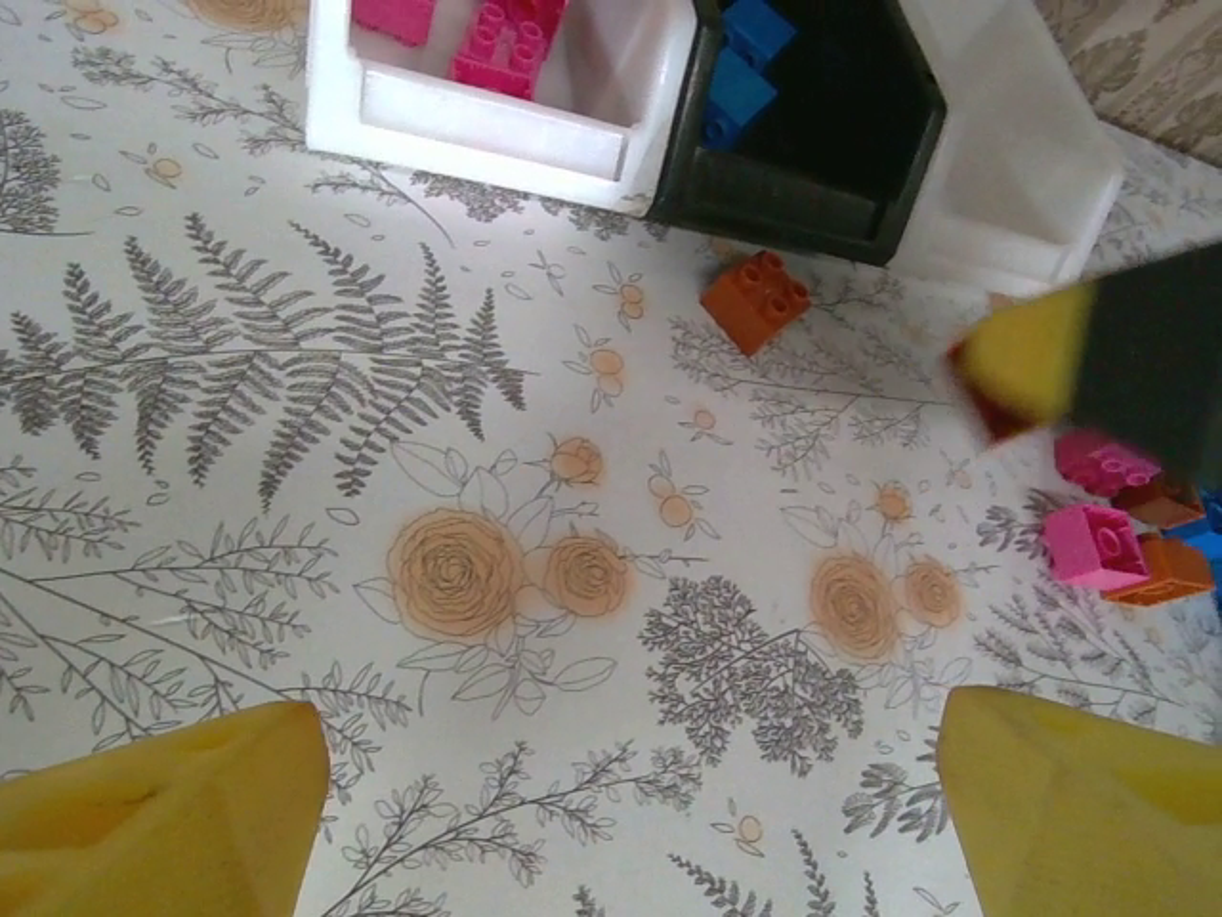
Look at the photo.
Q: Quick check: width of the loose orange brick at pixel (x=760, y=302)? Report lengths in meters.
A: It measures about 0.037 meters.
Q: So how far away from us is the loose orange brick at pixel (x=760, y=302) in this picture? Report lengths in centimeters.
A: Approximately 29.6 centimeters.
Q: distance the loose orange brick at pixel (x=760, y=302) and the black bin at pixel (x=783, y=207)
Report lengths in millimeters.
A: It comes to 42 millimeters.
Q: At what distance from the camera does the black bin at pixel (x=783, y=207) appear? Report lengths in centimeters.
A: 30.2 centimeters.
